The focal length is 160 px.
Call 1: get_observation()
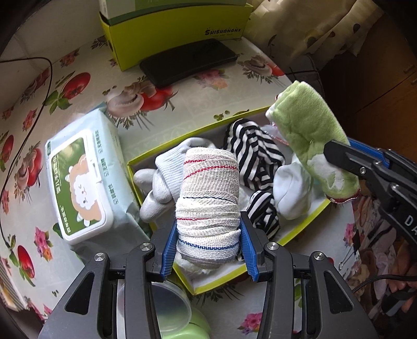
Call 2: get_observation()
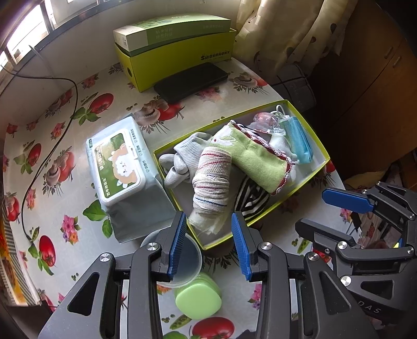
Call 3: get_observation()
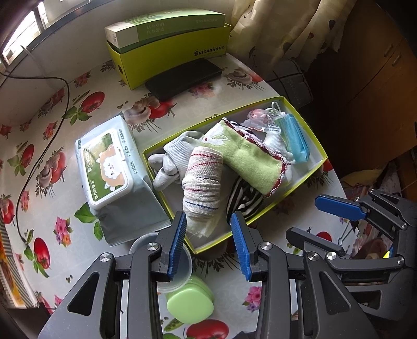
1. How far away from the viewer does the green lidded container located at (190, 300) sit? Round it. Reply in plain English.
The green lidded container located at (190, 300) sits about 13 centimeters away.
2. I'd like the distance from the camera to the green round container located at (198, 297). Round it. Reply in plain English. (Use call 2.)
Close to 14 centimeters.
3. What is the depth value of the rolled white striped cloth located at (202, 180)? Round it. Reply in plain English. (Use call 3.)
I'd say 17 centimeters.
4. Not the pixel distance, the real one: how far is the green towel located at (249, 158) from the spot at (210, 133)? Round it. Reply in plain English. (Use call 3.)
Around 6 centimeters.
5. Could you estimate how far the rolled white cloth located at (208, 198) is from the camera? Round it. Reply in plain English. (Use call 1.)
Around 10 centimeters.
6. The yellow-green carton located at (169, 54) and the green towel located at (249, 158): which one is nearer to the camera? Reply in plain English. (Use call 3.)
The nearer one is the green towel.
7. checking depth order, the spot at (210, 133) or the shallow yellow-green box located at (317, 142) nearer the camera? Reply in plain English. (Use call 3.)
The spot at (210, 133) is closer.
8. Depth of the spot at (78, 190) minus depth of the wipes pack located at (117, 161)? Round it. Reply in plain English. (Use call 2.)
Looks like 5 centimeters.
